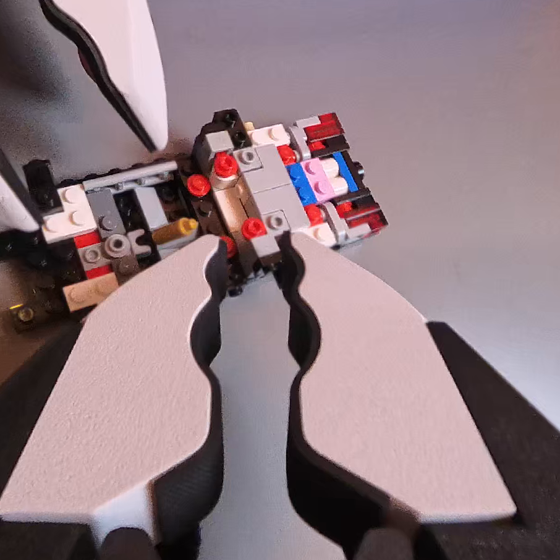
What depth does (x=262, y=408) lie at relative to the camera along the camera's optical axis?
0.554 ft

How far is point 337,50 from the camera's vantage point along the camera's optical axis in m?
0.224

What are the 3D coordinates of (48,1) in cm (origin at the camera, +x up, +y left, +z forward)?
(6.5, 5.4, 11.2)

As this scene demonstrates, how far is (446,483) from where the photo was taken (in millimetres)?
68

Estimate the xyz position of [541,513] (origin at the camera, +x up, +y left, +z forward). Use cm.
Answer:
(-3.0, -3.3, 6.6)

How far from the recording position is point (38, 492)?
6.5cm

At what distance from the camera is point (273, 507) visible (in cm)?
16.1

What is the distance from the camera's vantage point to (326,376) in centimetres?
8.4

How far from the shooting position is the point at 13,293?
15.5cm

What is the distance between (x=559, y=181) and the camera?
24.1cm

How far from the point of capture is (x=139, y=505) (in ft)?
0.213

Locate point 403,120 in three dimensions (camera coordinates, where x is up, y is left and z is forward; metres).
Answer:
(0.071, -0.054, 0.223)
